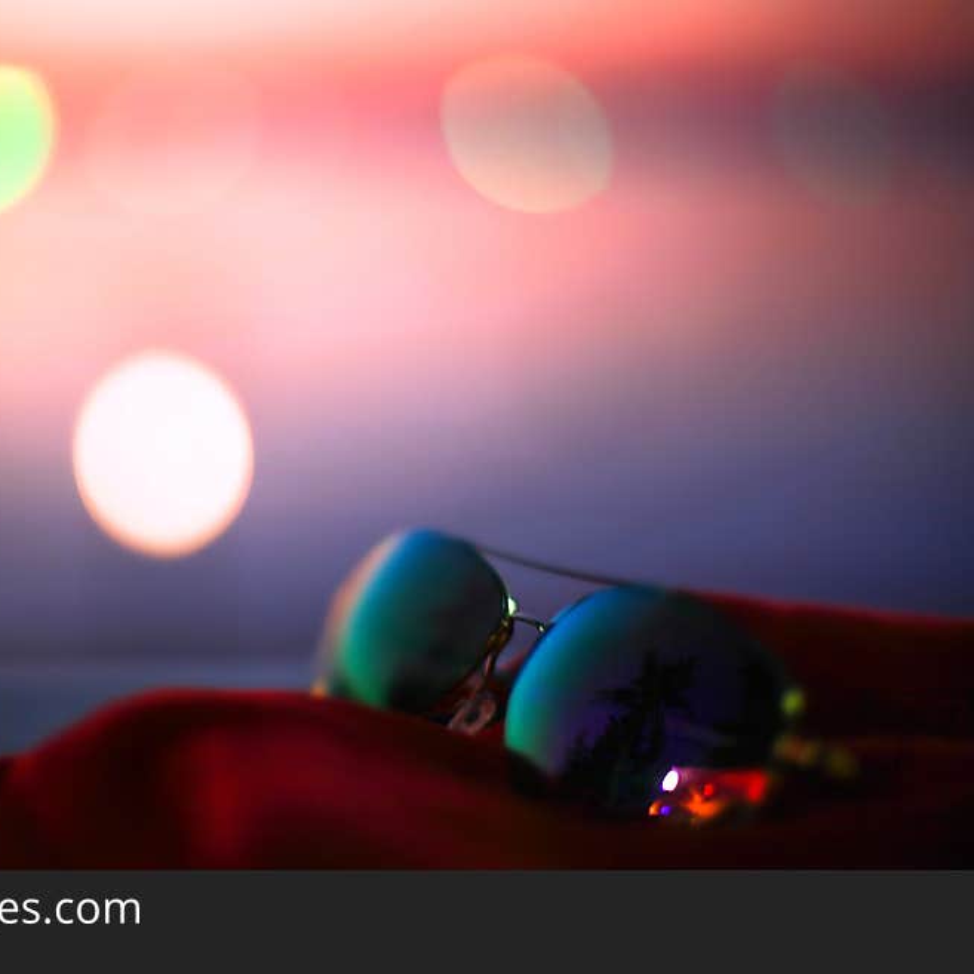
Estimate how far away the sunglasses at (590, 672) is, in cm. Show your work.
Endpoints: (323, 626), (854, 762)
Actual size ≈ 11.3 cm
Size in pixels = sqrt((854 - 323)^2 + (762 - 626)^2) = 548 px
Focal length ≈ 3020 px
Depth = focal length * actual size / size in pixels = 3020 * 11.3 / 548 = 62.3 cm
